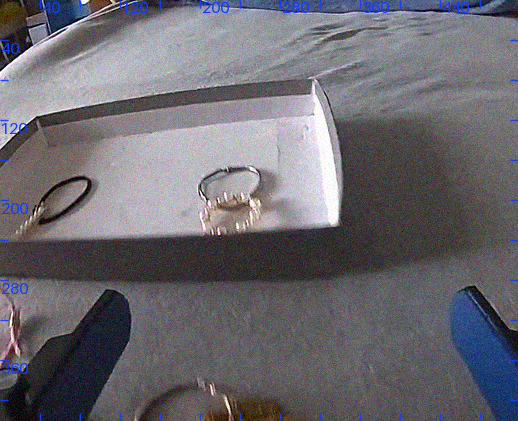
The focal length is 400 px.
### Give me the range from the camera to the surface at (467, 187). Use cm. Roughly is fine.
About 26 cm

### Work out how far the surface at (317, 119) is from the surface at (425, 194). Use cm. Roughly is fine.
About 11 cm

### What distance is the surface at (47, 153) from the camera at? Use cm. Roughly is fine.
About 37 cm

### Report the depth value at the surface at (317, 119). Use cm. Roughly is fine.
About 32 cm

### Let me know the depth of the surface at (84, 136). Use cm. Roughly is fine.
About 38 cm

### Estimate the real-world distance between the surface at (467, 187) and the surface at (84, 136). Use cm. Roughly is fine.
About 35 cm

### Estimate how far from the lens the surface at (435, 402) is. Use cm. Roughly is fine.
About 15 cm

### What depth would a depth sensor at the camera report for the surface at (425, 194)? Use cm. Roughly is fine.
About 26 cm

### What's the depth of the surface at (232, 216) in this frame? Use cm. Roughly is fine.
About 26 cm

